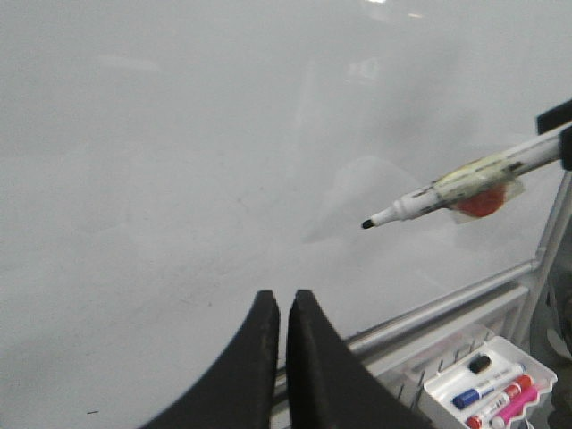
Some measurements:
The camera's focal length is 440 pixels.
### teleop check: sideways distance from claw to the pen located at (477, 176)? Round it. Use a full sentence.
The sideways correction needed to align the end effector with the pen located at (477, 176) is 10 cm right.

